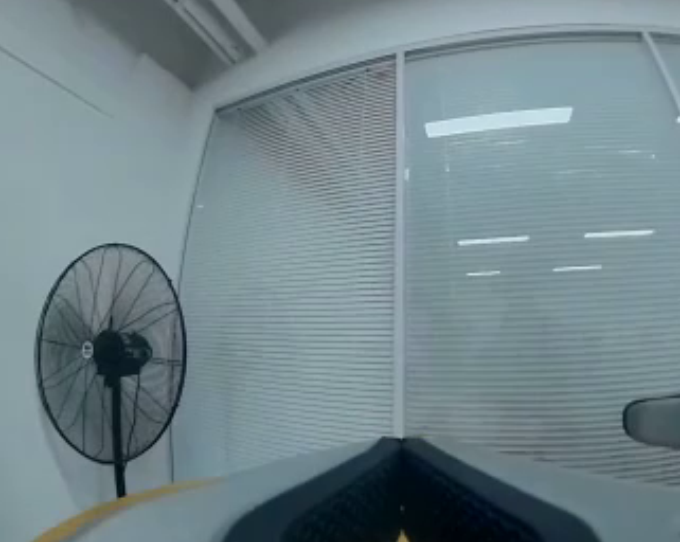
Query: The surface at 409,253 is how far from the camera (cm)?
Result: ~107.2 centimetres.
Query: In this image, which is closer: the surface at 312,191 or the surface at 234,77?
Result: The surface at 312,191.
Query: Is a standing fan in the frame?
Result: Yep.
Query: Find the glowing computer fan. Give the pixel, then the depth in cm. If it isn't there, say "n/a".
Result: n/a
